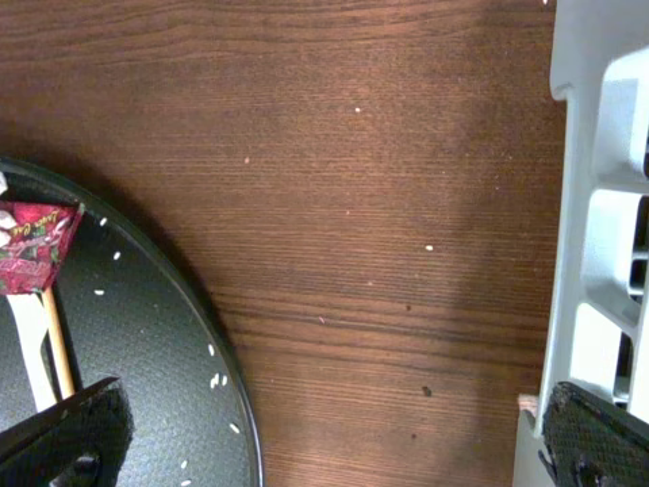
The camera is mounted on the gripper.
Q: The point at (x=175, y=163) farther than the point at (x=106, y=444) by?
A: 16.7 cm
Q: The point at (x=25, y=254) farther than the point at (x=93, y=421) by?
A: 17.5 cm
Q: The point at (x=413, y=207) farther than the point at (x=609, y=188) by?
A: 8.3 cm
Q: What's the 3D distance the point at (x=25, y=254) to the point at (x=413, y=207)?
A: 22.3 cm
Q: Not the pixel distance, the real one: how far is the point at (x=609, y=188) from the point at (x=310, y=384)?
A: 18.3 cm
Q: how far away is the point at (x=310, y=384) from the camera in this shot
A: 25.6 cm
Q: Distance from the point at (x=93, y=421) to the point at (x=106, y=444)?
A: 0.8 cm
